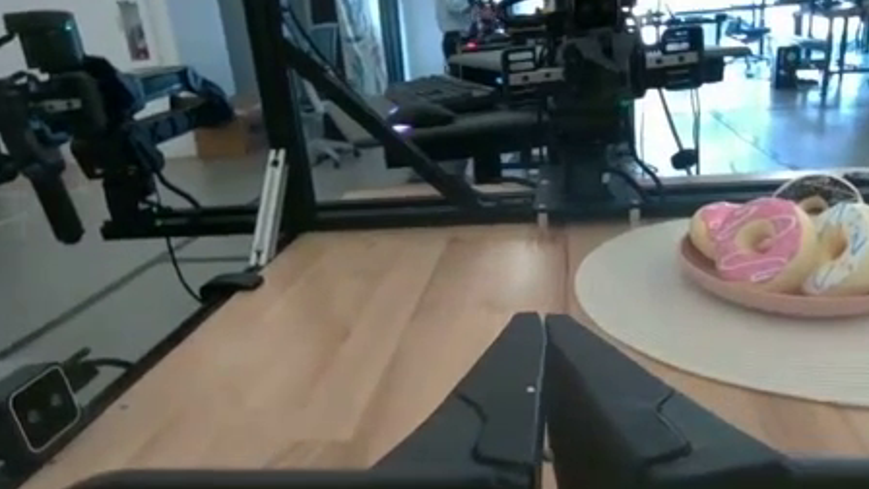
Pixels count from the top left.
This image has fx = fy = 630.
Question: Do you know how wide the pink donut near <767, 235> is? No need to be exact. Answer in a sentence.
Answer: I'd put it at 8 cm.

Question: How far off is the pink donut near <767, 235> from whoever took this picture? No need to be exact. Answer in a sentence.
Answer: It's about 51 cm away.

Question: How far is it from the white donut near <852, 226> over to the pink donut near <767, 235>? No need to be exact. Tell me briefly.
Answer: Just about 6 cm.

